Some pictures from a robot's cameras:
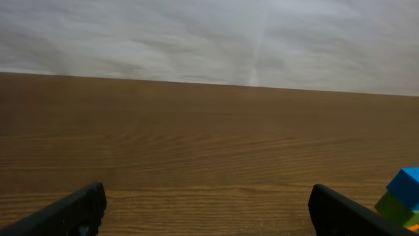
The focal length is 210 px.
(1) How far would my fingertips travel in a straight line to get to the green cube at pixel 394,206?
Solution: 234 millimeters
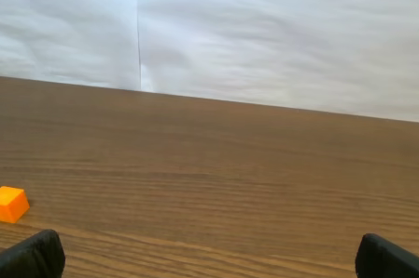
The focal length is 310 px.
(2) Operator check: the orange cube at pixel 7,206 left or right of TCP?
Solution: Left
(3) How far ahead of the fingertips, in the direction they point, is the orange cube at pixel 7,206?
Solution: 147 millimeters
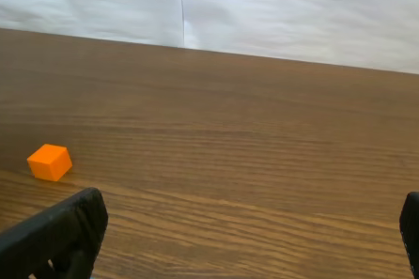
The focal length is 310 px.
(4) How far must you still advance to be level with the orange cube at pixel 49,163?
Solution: 147 millimeters
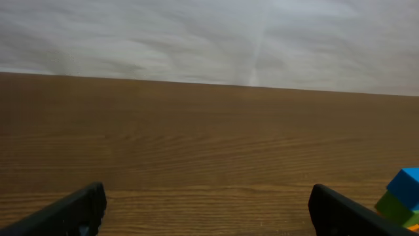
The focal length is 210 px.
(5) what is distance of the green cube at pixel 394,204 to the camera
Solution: 220 millimeters
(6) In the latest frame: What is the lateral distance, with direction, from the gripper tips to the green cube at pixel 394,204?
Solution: Right 196 millimeters
